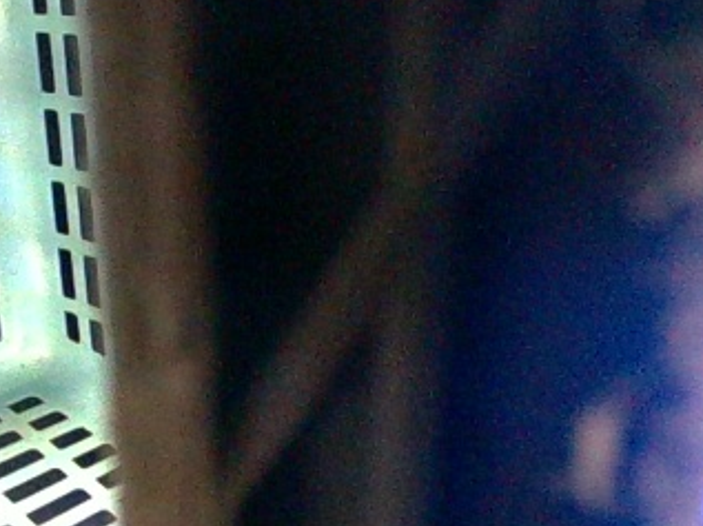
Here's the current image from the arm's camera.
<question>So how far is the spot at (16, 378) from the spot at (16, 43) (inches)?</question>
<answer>About 4.7 inches, straight-line.</answer>
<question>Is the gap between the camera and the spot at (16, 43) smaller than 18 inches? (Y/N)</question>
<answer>Y</answer>
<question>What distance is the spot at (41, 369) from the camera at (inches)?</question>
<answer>It's roughly 12.3 inches from the lens.</answer>
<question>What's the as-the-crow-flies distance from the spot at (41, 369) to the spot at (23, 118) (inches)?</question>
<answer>Close to 3.6 inches.</answer>
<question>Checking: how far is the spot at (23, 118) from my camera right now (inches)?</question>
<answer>Depth: 11.2 inches.</answer>
